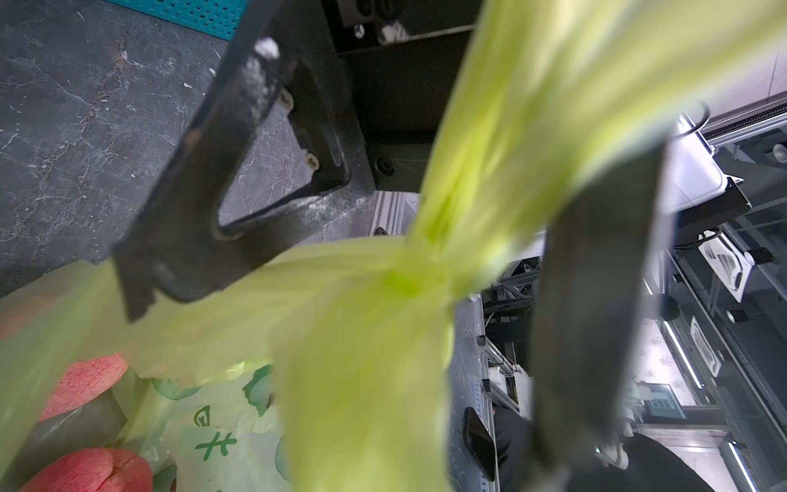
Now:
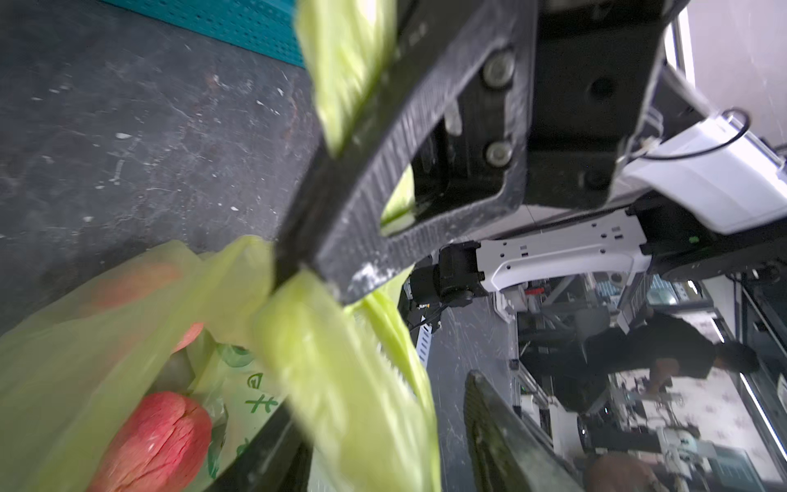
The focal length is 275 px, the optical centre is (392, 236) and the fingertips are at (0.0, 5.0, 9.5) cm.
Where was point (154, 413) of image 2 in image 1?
[68, 483]
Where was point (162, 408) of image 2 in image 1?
[78, 474]
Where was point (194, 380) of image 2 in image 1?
[126, 425]
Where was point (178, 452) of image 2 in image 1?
out of view
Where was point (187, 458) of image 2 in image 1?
out of view
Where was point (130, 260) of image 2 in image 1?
[16, 291]
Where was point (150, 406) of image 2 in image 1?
[61, 475]
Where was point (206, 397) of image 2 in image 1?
[144, 442]
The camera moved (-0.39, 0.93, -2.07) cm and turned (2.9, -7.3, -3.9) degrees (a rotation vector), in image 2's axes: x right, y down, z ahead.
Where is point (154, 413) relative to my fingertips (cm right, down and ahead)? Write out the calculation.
In image 1: (68, 483)
Lens distortion: small
With the camera's turn undone = (68, 483) rotated by (-2.9, 7.3, 3.9) degrees = (116, 454)
Parallax in y = 454 - 413 = 41 px
Pixels from centre = 454 - 236 = 218 px
Depth = (focal length * move down - pixels from centre * move ahead) / parallax = (275 * 0.93 - 218 * (-2.07)) / 41 = (255.75 - (-451.26)) / 41 = 707.01 / 41 = 17.2 cm
Right of the camera ≈ -14.9 cm
Down from the camera ≈ 10.4 cm
From the fingertips = (right, down, depth) - fingertips = (-14.9, 10.4, 17.2) - (0.0, 5.0, 9.5) = (-14.9, 5.4, 7.7) cm
Would the fingertips close on that exact spot? no
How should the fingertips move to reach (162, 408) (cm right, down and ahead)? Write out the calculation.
In image 1: (78, 474)
Lens distortion: small
With the camera's turn undone = (78, 474) rotated by (-2.9, 7.3, 3.9) degrees = (125, 447)
Parallax in y = 447 - 408 = 39 px
Pixels from centre = 447 - 236 = 211 px
Depth = (focal length * move down - pixels from centre * move ahead) / parallax = (275 * 0.93 - 211 * (-2.07)) / 39 = (255.75 - (-436.77)) / 39 = 692.52 / 39 = 17.8 cm
Right of the camera ≈ -14.9 cm
Down from the camera ≈ 10.5 cm
From the fingertips = (right, down, depth) - fingertips = (-14.9, 10.5, 17.8) - (0.0, 5.0, 9.5) = (-14.9, 5.5, 8.3) cm
Would the fingertips close on that exact spot? no
